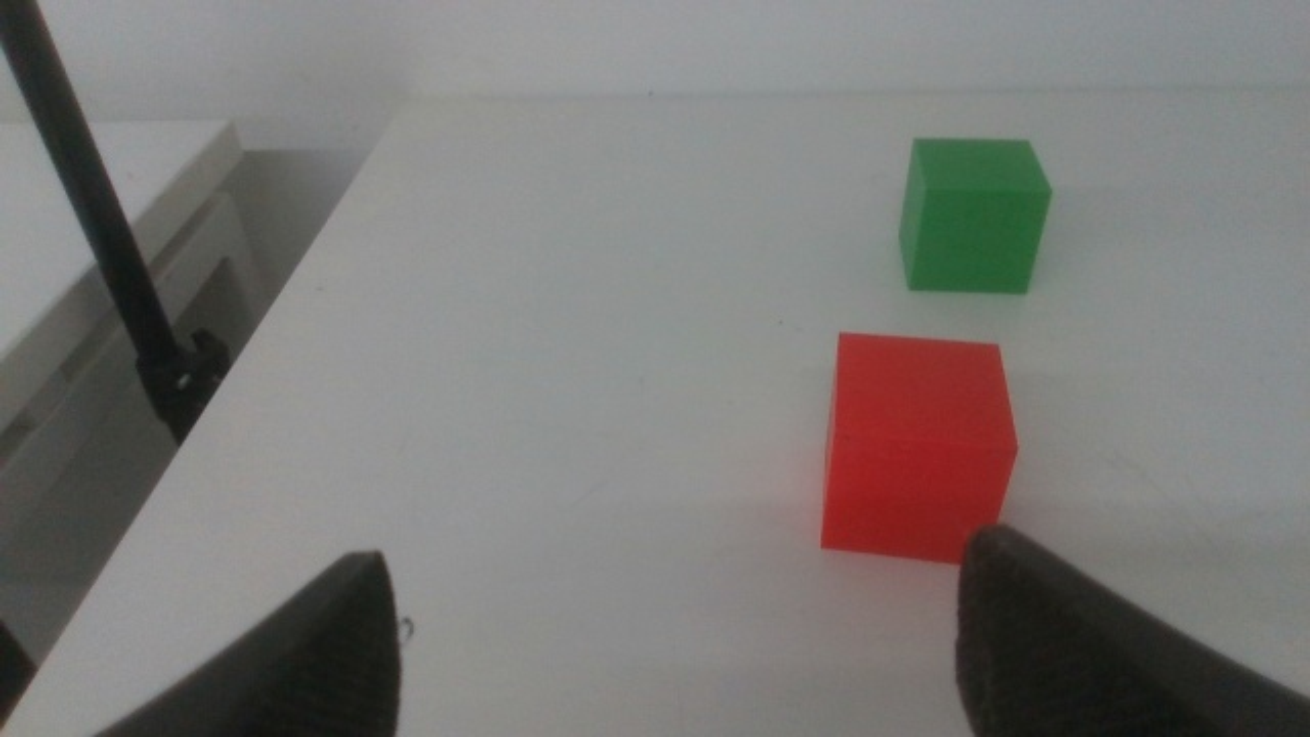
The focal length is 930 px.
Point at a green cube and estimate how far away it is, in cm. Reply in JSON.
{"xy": [977, 213], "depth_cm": 39.3}
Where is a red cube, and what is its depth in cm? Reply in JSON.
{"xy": [920, 449], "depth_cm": 26.8}
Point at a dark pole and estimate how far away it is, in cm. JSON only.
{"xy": [103, 228], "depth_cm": 39.6}
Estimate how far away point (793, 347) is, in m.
0.39
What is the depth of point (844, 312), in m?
0.41
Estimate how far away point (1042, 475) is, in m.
0.32
